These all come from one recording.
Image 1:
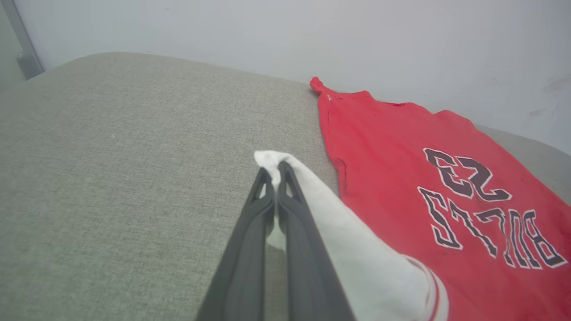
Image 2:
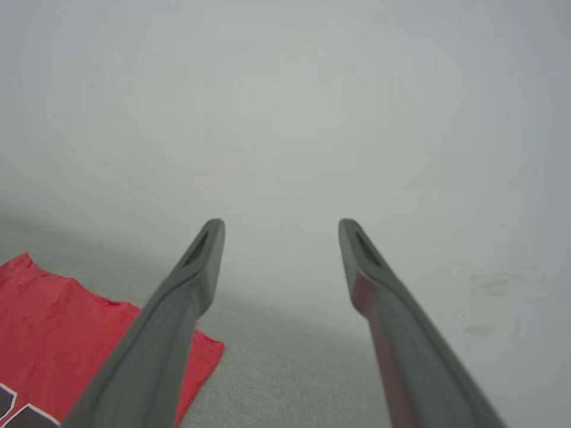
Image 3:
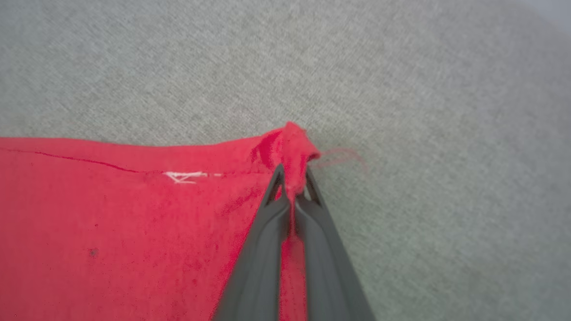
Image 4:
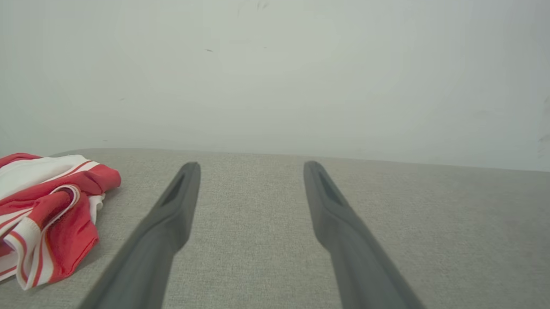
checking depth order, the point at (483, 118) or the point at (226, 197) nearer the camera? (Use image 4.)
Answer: The point at (226, 197).
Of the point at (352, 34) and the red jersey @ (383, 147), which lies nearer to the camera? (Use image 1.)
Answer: The red jersey @ (383, 147).
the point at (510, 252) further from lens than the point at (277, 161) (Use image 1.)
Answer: Yes.
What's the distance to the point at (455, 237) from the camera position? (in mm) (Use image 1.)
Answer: Around 198 mm.
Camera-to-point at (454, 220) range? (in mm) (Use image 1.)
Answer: Around 212 mm.
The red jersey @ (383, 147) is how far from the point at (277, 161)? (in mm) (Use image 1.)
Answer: Around 224 mm.
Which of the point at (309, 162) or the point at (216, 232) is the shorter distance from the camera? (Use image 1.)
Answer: The point at (216, 232).
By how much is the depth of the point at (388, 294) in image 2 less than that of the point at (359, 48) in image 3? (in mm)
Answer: 55 mm.
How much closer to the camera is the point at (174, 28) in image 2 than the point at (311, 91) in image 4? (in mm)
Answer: 177 mm.
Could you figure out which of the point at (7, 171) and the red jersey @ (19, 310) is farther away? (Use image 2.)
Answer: The point at (7, 171).
